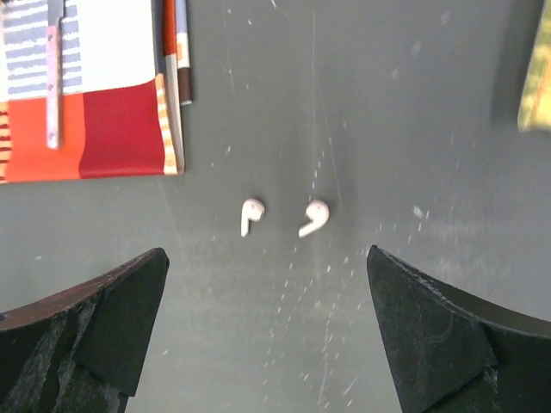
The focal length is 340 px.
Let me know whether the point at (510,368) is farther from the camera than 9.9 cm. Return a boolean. false
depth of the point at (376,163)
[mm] 258 mm
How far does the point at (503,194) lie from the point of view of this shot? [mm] 237 mm
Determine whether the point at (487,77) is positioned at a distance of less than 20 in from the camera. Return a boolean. true
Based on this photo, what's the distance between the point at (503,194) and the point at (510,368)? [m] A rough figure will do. 0.22 m
